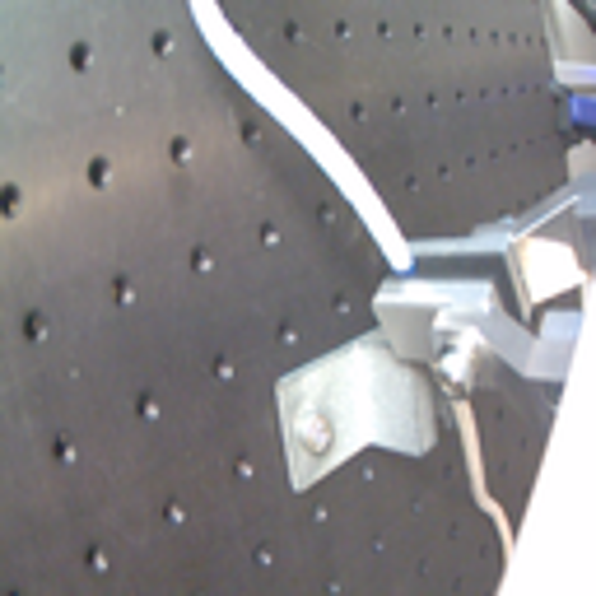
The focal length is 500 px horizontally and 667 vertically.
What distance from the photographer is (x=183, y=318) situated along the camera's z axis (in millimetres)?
144

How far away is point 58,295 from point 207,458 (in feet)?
0.190

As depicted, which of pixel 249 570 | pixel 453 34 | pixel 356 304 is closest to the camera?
pixel 249 570

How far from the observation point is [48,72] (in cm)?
11.9

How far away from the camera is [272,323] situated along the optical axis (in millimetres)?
162

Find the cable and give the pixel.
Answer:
(291, 128)

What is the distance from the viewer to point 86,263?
126 millimetres

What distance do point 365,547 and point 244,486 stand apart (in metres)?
0.062

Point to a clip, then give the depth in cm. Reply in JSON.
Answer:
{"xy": [360, 421], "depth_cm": 18.2}

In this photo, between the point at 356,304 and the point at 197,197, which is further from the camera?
the point at 356,304

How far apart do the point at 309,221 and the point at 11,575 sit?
0.413 feet

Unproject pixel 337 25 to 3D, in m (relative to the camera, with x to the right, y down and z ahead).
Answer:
(0.017, -0.083, 0.186)

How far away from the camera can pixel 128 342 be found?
0.133 m

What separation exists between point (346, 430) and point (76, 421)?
0.316 ft

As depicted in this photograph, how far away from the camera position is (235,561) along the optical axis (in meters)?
0.153

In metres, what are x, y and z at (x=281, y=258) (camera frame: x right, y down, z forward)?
(-0.004, -0.011, 0.165)

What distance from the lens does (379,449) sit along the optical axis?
191 millimetres

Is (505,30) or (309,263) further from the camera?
(505,30)

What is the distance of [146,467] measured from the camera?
0.136 metres
